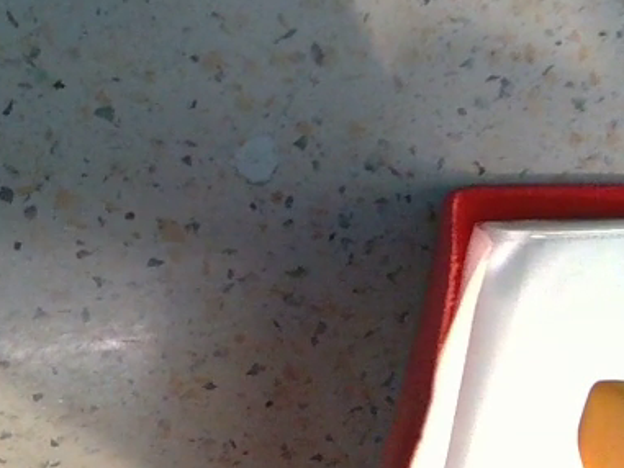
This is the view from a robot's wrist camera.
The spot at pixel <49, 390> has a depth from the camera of 109 millimetres.
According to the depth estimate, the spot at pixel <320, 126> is 107 millimetres from the camera.
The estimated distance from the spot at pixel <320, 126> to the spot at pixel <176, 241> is 31 millimetres.
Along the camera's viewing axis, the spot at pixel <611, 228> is 133 millimetres out.
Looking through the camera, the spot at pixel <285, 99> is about 103 millimetres away.
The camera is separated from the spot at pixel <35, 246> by 99 millimetres.
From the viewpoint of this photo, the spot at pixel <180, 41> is 94 millimetres away.
